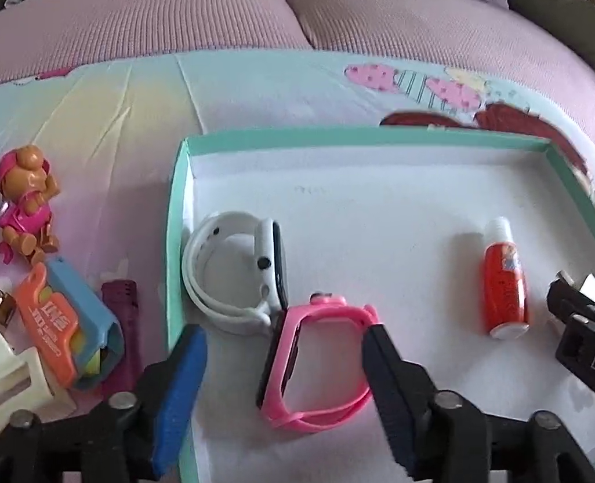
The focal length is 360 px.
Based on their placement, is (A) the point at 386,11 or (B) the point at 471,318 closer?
(B) the point at 471,318

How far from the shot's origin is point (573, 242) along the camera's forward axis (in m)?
0.22

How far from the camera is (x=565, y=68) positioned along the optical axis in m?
0.50

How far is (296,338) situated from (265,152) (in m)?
0.11

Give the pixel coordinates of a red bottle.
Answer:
[504, 290]

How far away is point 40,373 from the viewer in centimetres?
11.8

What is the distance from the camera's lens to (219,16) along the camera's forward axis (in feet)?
1.30

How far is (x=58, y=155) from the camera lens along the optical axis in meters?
0.21

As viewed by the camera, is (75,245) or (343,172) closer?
(75,245)

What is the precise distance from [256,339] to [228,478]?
0.07m

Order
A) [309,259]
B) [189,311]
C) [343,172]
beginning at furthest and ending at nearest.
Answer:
1. [343,172]
2. [309,259]
3. [189,311]

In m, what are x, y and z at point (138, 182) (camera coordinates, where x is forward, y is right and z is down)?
(0.208, -0.101, -0.038)

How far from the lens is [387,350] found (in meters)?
0.10

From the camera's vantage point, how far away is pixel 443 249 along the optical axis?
201 millimetres

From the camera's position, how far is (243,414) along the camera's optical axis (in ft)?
0.47

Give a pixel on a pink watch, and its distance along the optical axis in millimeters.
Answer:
[318, 371], 154 millimeters

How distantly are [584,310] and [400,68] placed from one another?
0.30 metres

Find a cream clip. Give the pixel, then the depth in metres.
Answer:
(5, 383), 0.114 metres

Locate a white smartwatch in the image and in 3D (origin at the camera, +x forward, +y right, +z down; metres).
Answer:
(237, 278), at (0.177, -0.030, 0.019)

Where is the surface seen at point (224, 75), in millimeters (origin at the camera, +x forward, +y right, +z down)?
(284, -63, -146)

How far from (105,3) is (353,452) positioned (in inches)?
25.17
